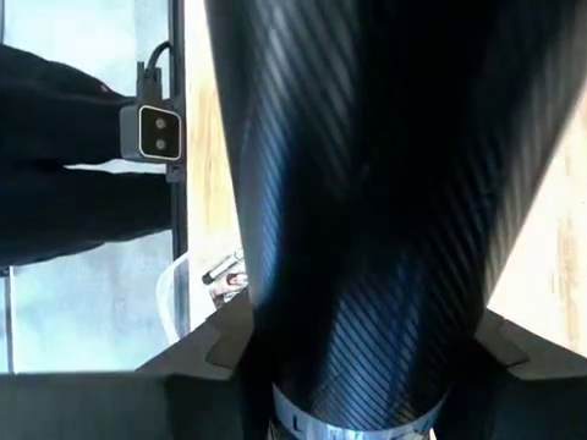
From the lens, the spot at (82, 342) is about 6 feet away.
Between the spot at (535, 98) and the spot at (185, 48), the object deeper in the scene is the spot at (185, 48).
Between the spot at (192, 245) and the spot at (20, 312), the one more in the foreground is the spot at (192, 245).
The distance from the camera to the spot at (92, 312) is 6 feet.
In this image, the depth of the spot at (72, 274) is roughly 6 feet.
